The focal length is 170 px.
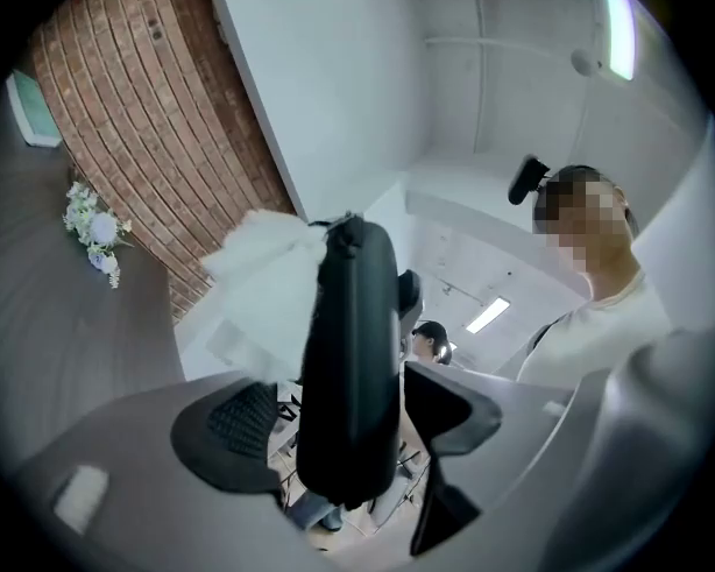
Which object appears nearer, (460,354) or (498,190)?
(498,190)

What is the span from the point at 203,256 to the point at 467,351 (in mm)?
5036

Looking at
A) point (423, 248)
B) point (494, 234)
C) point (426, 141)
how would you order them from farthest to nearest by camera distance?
point (423, 248) → point (426, 141) → point (494, 234)

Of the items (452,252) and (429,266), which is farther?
(429,266)

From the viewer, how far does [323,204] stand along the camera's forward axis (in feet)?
2.938

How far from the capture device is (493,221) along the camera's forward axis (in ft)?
2.980

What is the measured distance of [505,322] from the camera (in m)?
2.440

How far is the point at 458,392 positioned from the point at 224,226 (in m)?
0.928

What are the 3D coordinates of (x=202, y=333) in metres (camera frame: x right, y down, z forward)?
(-0.672, 0.216, 0.593)

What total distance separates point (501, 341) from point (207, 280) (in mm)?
4275

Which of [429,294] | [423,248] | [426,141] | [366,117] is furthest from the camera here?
[429,294]

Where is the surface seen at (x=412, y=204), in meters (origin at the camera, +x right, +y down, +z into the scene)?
(0.424, -0.614, 1.227)

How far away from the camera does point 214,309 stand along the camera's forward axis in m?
0.651

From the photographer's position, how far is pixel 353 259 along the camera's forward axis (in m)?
0.094

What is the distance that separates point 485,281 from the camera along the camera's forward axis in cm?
225.6

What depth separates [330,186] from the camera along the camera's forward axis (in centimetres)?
86.7

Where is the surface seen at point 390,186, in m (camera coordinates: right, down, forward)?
(0.202, -0.585, 0.947)

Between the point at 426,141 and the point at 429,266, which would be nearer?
the point at 426,141

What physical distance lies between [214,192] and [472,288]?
3.134 metres

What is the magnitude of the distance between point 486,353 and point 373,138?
4514 millimetres

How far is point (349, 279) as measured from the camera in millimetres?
92

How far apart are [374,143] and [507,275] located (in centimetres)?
224.0

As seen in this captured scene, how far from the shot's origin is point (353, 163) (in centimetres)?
90.1
